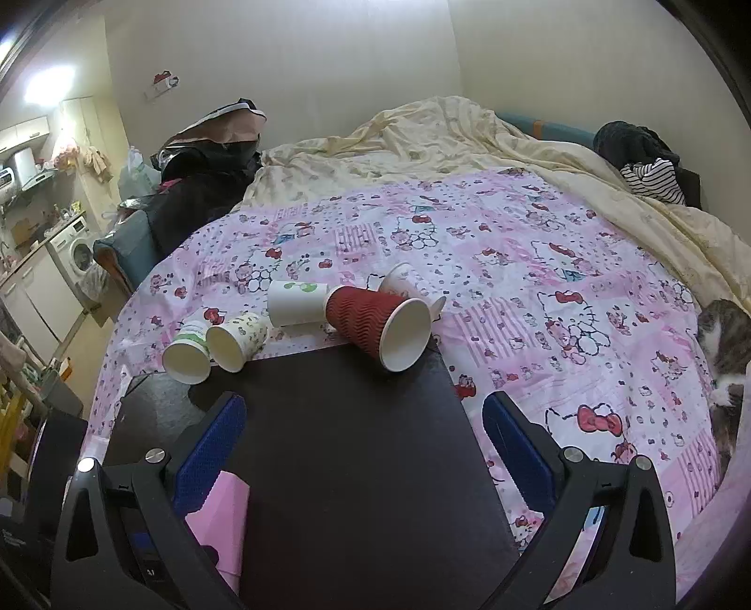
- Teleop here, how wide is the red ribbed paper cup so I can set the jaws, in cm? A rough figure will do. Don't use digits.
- Seven centimetres.
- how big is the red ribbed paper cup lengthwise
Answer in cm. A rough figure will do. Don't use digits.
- Thirteen centimetres.
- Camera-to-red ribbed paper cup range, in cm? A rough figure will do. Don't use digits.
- Twenty-nine centimetres.
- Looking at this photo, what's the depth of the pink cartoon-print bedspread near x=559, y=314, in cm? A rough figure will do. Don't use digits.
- Thirty-three centimetres.
